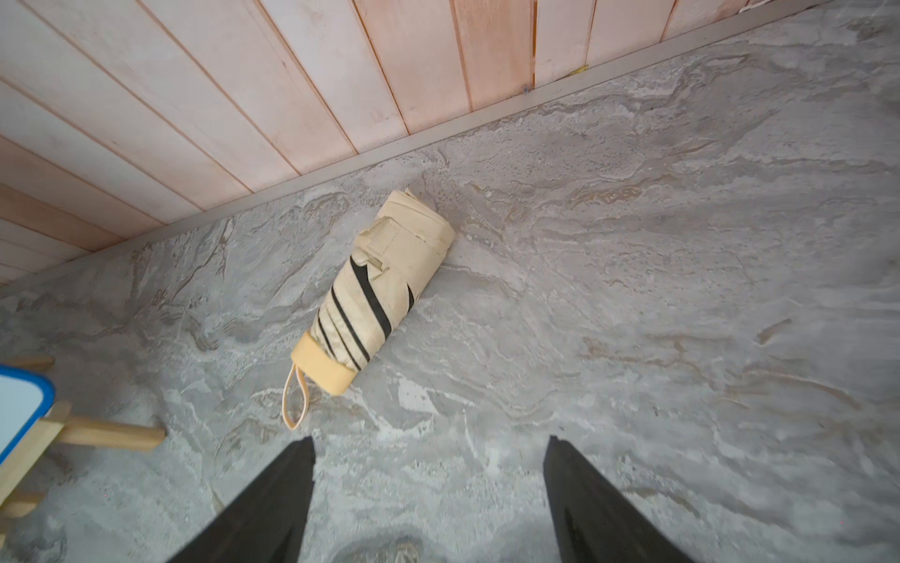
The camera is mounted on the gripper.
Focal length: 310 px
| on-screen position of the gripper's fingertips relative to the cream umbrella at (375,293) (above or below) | below |
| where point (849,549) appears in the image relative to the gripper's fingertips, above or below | below |
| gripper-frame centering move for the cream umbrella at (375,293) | 0.044 m to the left; 0.028 m down |
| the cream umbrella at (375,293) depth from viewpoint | 0.237 m |
